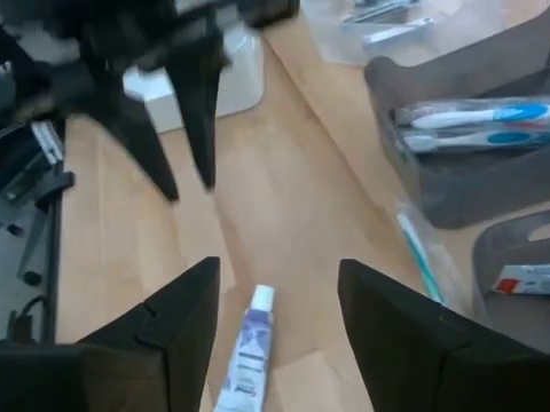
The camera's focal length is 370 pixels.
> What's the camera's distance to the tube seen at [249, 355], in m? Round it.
It's roughly 0.28 m from the lens.
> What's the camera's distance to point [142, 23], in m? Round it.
It's roughly 0.18 m from the lens.
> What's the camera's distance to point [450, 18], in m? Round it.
It's roughly 0.43 m from the lens.
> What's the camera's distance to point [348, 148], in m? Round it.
It's roughly 0.37 m from the lens.
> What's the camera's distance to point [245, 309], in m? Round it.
It's roughly 0.31 m from the lens.
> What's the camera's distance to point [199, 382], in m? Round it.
It's roughly 0.08 m from the lens.
